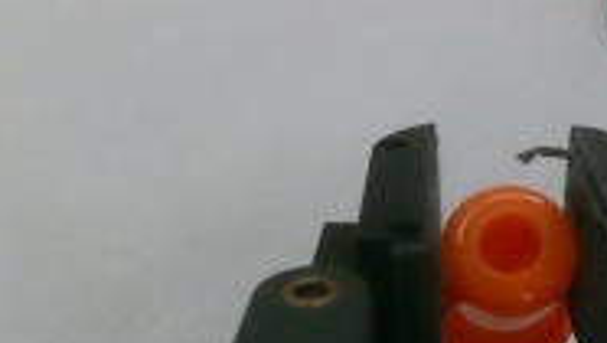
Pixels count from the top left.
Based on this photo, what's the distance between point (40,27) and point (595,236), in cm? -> The distance is about 24.2 centimeters.
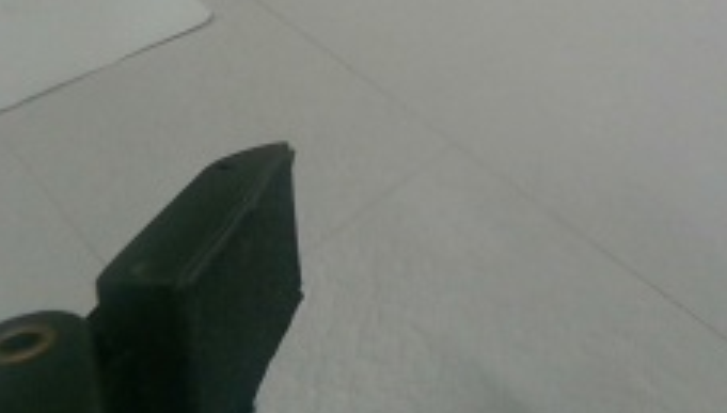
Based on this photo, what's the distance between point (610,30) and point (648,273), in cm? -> The distance is about 10.0 centimeters.
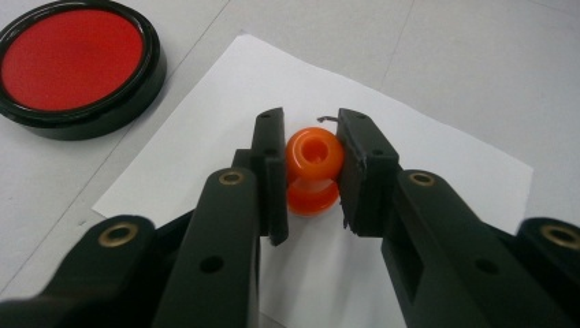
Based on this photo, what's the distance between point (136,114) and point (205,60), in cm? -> The distance is about 4.1 centimeters.
